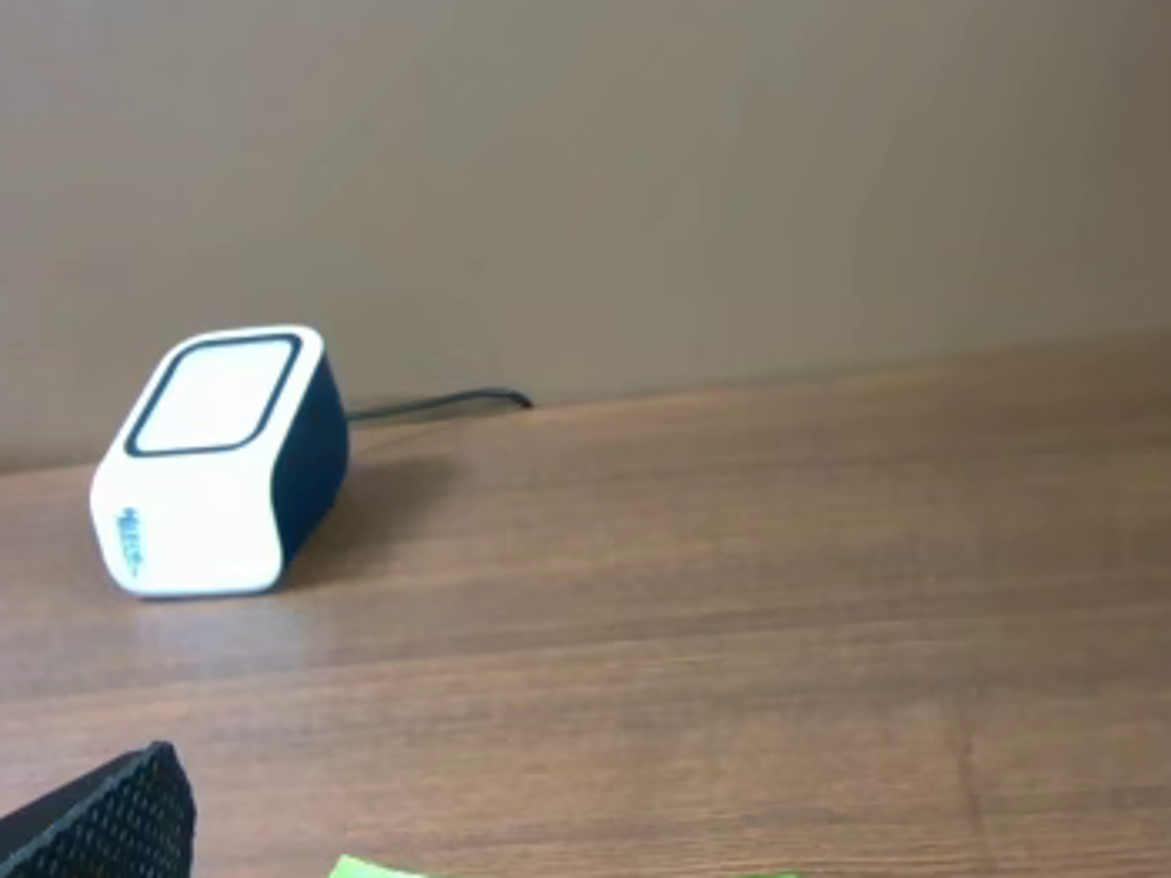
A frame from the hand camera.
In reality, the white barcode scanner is 0.110 meters wide.
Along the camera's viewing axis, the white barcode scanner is 0.482 meters out.
